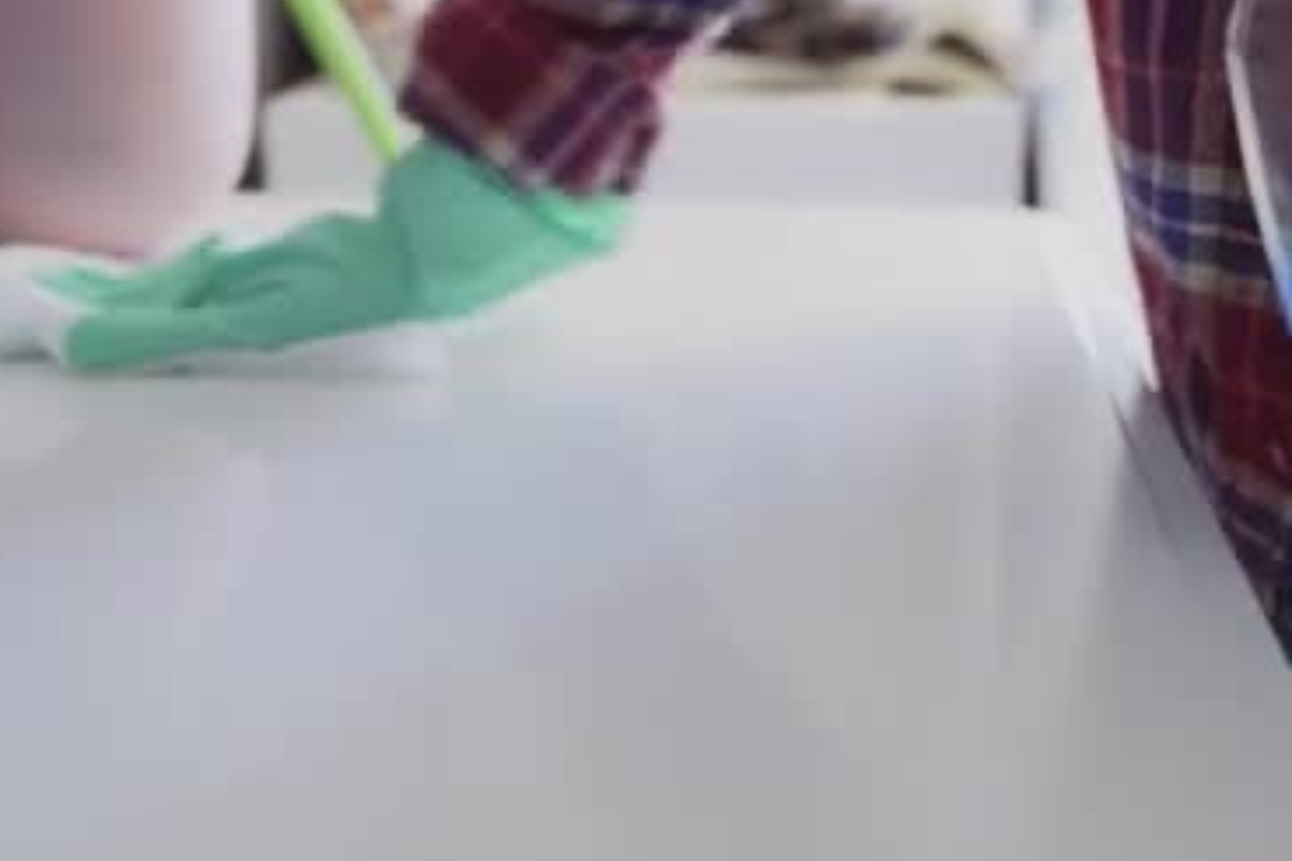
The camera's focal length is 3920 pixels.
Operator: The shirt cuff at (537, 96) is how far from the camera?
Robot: About 1.46 metres.
